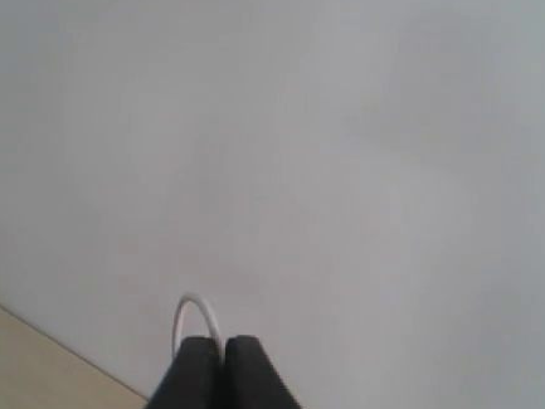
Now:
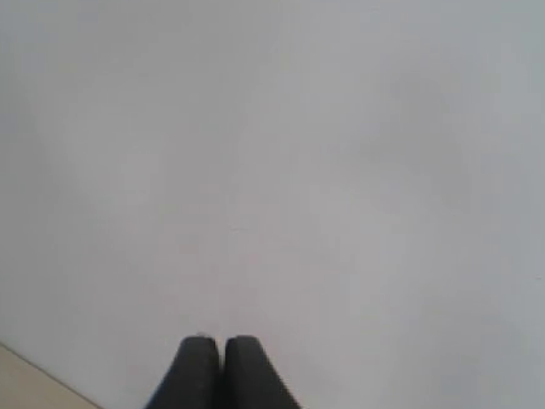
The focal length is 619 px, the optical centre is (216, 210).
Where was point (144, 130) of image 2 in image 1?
[158, 94]
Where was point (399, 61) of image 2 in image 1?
[437, 7]
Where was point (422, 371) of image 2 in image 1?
[460, 347]
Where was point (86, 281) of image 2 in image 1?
[103, 254]
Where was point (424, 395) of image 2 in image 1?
[463, 372]
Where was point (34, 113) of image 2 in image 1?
[44, 80]
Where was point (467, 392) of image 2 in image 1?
[510, 368]
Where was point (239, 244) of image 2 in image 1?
[262, 214]
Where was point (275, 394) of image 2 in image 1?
on the gripper
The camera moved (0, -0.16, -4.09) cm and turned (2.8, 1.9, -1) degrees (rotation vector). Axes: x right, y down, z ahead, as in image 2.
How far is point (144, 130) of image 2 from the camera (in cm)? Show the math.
Same point in image 1: (158, 94)
Lens distortion: small
Without the rotation = (158, 94) rotated by (-2.8, -1.9, 1) degrees = (140, 124)
Parallax in y = 124 - 130 = -6 px, too small to triangulate
Estimated depth ≈ 74.8 cm
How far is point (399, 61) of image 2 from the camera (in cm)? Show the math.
Same point in image 1: (437, 7)
Lens distortion: small
Without the rotation = (437, 7) rotated by (-2.8, -1.9, 1) degrees = (414, 46)
Parallax in x = 414 - 399 = 15 px
Pixels from centre = 414 - 216 = 198 px
Depth = (focal length · move right - pixels from centre · move ahead) / parallax = (619 · 0 - 198 · (-4.09)) / 15 = (0 - (-809.82)) / 15 = 809.82 / 15 = 54.0 cm
